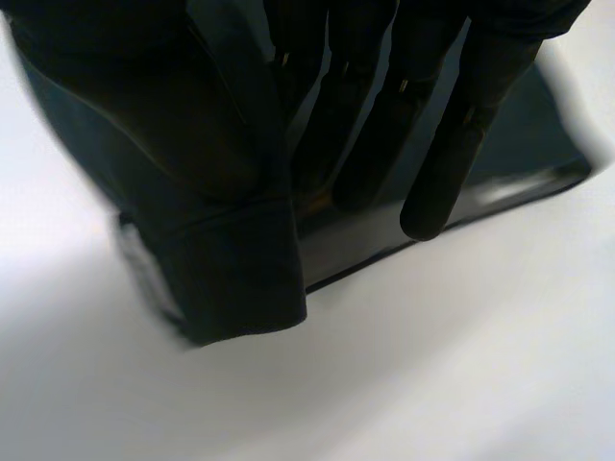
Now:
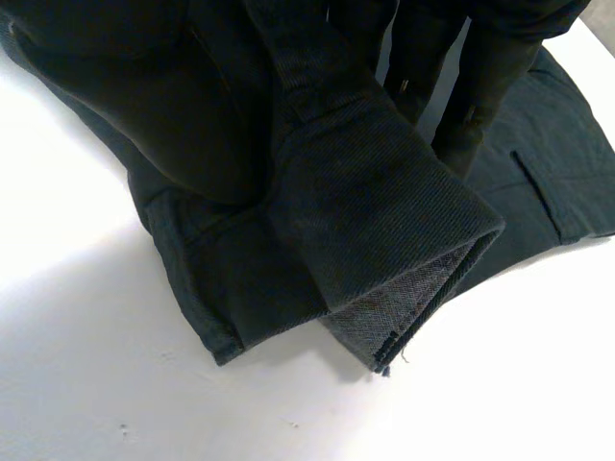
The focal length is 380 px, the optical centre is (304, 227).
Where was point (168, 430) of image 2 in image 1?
[139, 388]
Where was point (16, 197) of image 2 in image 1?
[45, 210]
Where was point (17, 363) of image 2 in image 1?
[40, 331]
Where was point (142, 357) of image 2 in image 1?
[125, 335]
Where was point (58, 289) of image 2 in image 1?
[69, 281]
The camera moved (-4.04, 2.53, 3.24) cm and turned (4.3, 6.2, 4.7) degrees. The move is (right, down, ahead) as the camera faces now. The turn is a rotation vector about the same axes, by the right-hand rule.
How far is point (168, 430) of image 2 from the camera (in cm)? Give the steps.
Match in image 1: (139, 388)
Lens distortion: small
Without the rotation = (139, 388) rotated by (-4.3, -6.2, -4.7) degrees = (97, 449)
Parallax in x = 97 - 168 = -71 px
Pixels from centre = 97 - 304 = -207 px
Depth = (focal length * move right - pixels from centre * move ahead) / parallax = (380 * (-4.04) - (-207) * 3.24) / (-71) = (-1535.2 - (-670.68)) / (-71) = -864.52 / (-71) = 12.2 cm
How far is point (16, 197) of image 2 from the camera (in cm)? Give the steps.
Match in image 1: (45, 210)
Lens distortion: small
Without the rotation = (45, 210) rotated by (-4.3, -6.2, -4.7) degrees = (-20, 263)
Parallax in y = 263 - 197 = 66 px
Pixels from centre = 263 - 227 = 36 px
Depth = (focal length * move down - pixels from centre * move ahead) / parallax = (380 * 2.53 - 36 * 3.24) / 66 = (961.4 - 116.64) / 66 = 844.76 / 66 = 12.8 cm
